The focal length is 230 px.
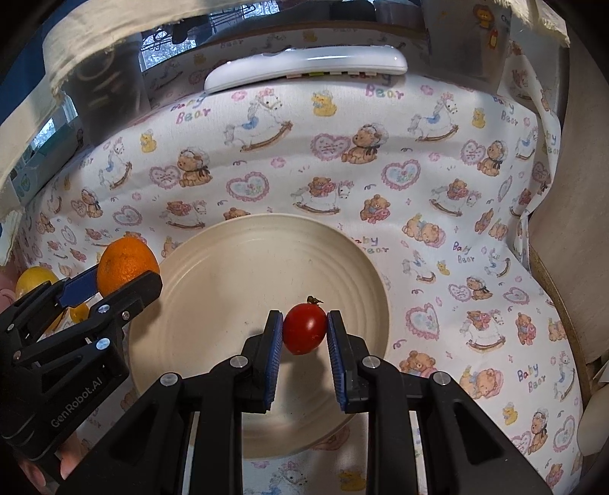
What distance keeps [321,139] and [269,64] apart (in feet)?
0.215

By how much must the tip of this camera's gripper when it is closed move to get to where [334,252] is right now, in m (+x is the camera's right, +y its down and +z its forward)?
(0.023, -0.040, 0.053)

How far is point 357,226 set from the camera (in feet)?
0.727

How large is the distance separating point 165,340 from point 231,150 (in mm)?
154

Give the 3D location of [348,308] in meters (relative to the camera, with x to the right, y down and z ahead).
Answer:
(0.031, 0.037, 0.160)

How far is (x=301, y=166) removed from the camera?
6.68 inches

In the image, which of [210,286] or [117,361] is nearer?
[117,361]

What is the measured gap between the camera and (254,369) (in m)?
0.072

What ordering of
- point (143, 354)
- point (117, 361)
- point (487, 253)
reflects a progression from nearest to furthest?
1. point (117, 361)
2. point (143, 354)
3. point (487, 253)

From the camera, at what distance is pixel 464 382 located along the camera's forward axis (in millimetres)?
121

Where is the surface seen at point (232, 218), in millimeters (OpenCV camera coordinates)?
(-69, -37, 214)

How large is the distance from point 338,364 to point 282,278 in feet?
0.365

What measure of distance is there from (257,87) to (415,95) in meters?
0.108

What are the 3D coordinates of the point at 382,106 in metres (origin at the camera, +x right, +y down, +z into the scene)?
(0.053, -0.102, 0.128)

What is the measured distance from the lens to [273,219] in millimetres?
208

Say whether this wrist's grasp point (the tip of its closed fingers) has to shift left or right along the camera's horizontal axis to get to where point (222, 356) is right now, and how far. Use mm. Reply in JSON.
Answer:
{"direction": "left", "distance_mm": 59}

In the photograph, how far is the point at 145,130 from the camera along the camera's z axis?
0.425 feet

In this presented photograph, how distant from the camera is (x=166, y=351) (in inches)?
5.81

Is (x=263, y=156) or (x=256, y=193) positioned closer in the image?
(x=263, y=156)

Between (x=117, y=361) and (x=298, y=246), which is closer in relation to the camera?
(x=117, y=361)

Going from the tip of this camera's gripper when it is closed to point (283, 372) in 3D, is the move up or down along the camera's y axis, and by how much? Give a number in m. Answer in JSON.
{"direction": "down", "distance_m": 0.039}

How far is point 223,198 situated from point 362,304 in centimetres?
14.3

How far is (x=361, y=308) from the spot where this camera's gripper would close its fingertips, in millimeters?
46

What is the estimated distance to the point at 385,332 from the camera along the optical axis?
0.418 ft

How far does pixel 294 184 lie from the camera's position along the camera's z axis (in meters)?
0.185

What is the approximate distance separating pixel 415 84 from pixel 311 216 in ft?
0.483

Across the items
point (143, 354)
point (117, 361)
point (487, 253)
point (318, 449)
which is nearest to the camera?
point (117, 361)
